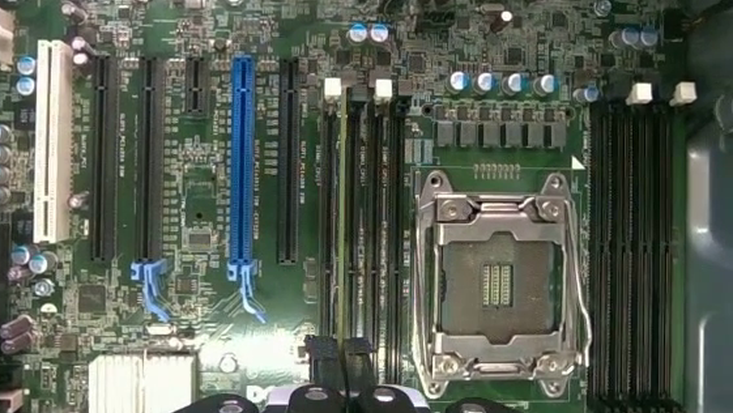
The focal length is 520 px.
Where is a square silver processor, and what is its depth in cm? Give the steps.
Pixel: (499, 301)
Endpoints: (501, 194), (501, 379)
Span in pixels = 379 - 194 = 185 px
Physical span ~ 8.4 cm
Depth = focal length * physical span / span in pixels = 520 * 8.4 / 185 = 23.6 cm
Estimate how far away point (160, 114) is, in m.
0.232
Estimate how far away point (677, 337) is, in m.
0.239
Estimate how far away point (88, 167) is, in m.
0.232
